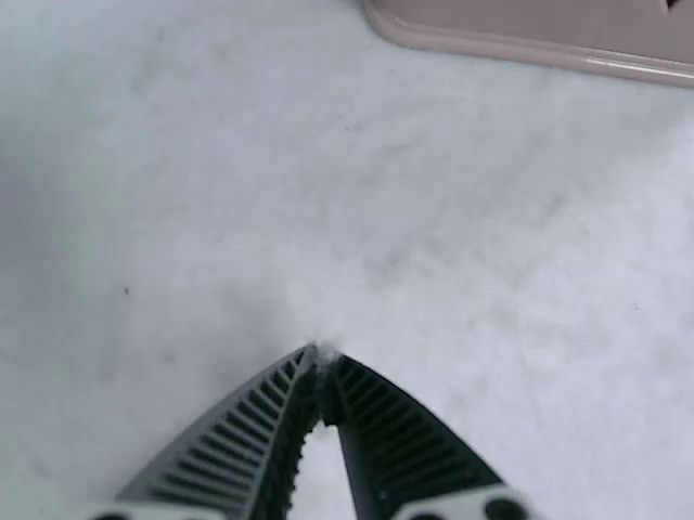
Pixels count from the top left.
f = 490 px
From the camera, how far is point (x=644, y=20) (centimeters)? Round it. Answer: 13 centimeters
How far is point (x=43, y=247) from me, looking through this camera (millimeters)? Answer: 136 millimeters
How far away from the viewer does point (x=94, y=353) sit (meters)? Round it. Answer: 0.13 meters
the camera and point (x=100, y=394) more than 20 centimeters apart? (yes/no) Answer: no
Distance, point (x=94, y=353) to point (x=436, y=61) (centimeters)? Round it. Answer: 13 centimeters
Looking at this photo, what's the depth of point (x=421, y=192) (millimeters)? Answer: 144 millimeters
